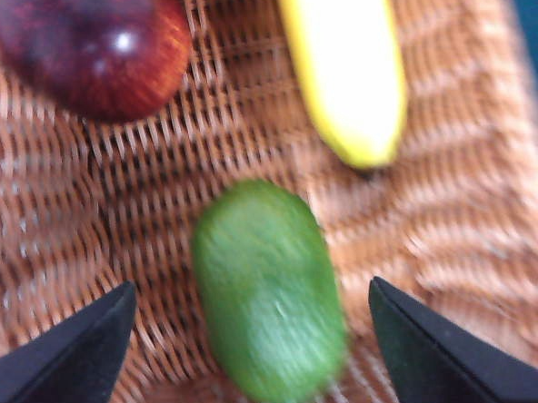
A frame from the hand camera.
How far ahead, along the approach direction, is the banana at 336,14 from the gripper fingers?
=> Approx. 2.2 inches.
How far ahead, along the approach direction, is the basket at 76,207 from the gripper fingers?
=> Approx. 2.1 inches.
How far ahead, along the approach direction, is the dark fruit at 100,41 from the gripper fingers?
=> Approx. 1.2 inches.
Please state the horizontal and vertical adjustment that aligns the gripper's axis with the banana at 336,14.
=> To center the banana at 336,14 on the tool axis, the gripper moves 1.1 inches right and 3.1 inches up.
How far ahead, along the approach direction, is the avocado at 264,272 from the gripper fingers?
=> Approx. 0.5 inches.
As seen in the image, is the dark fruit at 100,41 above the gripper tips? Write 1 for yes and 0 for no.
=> 1.
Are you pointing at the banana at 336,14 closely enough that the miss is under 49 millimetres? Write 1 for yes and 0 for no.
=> 0
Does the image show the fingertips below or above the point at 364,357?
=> In the image, the fingertips are above the point at 364,357.
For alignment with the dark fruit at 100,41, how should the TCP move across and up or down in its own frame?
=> The gripper should go 1.9 inches left and 2.7 inches up.
